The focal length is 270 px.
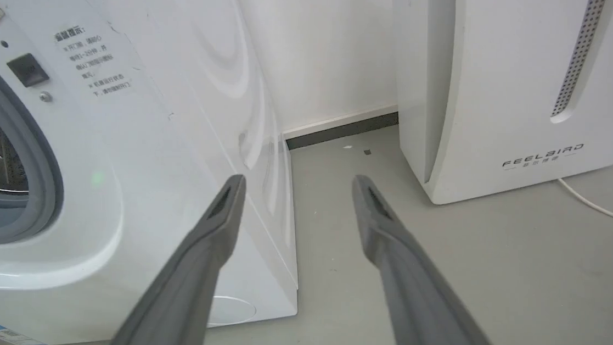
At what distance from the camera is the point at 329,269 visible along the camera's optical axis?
0.533 meters

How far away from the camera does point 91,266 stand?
0.336 metres

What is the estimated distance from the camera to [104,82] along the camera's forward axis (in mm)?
183

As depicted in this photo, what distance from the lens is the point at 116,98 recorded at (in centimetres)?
19.1

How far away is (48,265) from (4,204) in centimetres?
10.2

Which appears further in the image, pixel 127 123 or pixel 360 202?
pixel 127 123

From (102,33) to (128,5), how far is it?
2.8cm

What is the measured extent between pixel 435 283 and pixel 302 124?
2.464 feet

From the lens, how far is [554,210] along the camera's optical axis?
50.6 centimetres

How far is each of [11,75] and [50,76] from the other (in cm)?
3.3

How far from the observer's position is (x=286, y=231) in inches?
20.06

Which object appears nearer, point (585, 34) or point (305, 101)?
point (585, 34)

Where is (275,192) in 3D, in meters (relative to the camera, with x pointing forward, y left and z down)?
(0.499, 0.058, 0.037)

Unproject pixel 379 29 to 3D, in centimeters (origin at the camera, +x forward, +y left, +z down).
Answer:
(64.2, -17.4, -34.1)

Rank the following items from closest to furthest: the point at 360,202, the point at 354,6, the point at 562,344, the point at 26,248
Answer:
1. the point at 360,202
2. the point at 26,248
3. the point at 562,344
4. the point at 354,6

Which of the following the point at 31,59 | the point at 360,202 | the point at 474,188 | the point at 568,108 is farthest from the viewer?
the point at 474,188

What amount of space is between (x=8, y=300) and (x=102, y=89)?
1.475 feet

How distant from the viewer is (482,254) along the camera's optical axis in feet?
1.588

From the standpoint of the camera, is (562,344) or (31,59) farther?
(562,344)

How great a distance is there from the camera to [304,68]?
2.274ft

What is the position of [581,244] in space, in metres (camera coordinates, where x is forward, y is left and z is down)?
(0.452, -0.459, 0.120)

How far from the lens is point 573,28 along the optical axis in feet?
1.079

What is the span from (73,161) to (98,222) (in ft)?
0.297
